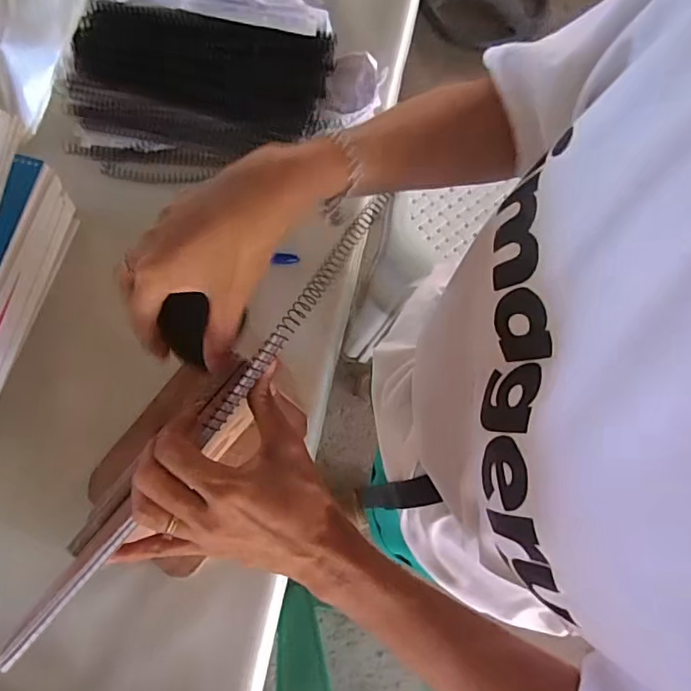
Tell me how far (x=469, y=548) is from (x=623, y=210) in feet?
0.933

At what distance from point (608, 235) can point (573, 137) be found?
0.058 m

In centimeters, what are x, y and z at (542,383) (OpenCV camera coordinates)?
(9.6, 1.9, 26.2)

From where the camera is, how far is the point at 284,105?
22.62 inches

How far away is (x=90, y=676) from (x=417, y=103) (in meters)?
0.537

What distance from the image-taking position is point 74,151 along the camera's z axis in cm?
55.5

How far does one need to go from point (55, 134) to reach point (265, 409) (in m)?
0.449

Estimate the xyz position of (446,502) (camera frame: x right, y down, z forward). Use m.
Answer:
(0.075, 0.119, 0.392)

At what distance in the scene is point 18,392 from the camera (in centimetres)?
49.1

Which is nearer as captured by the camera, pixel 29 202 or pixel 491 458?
pixel 491 458

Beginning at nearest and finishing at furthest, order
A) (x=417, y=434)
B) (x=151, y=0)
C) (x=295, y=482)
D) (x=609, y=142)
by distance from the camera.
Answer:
1. (x=609, y=142)
2. (x=295, y=482)
3. (x=417, y=434)
4. (x=151, y=0)

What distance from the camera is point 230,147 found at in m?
0.566

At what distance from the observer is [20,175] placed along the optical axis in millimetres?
427

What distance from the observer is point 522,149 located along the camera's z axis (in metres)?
0.369

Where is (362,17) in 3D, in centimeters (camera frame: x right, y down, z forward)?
(1.9, -40.3, 64.4)

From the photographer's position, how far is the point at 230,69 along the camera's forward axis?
57.0cm

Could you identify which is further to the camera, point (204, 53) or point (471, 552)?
point (204, 53)

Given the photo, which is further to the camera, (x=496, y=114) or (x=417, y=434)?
(x=417, y=434)

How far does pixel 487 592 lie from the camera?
420 mm

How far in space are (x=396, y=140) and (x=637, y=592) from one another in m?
0.256

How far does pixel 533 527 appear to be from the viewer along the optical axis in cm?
25.2

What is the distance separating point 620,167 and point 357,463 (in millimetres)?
1116

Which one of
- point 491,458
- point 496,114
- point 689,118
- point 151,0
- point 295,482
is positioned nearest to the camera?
point 689,118
